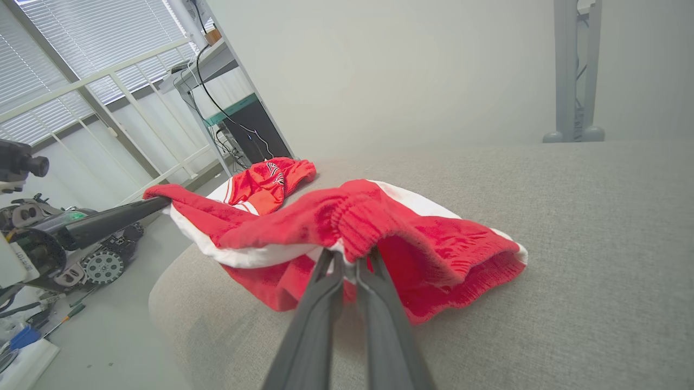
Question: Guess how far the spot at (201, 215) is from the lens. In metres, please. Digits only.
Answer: 0.223

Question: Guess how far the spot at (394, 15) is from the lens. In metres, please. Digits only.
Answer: 0.608

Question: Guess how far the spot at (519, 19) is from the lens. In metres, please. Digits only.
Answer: 0.488

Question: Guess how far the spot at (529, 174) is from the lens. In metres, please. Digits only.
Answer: 0.309

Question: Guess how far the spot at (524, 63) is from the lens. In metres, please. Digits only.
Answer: 0.528

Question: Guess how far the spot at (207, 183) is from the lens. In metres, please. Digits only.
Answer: 2.345

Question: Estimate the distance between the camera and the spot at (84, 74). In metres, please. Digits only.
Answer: 1.794

